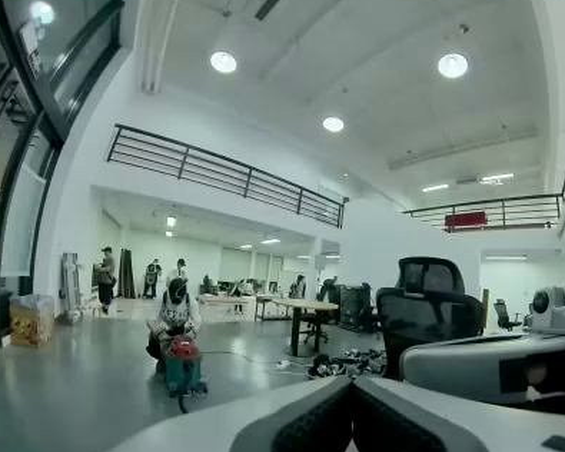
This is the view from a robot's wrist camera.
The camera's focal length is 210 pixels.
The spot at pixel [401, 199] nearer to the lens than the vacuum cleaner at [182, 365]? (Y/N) N
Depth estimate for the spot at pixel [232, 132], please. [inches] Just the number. 218.9
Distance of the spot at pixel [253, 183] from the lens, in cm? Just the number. 548.5
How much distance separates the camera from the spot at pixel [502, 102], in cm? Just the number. 343.4
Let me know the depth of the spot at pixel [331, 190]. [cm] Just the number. 742.7
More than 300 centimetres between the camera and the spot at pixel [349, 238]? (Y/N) Y
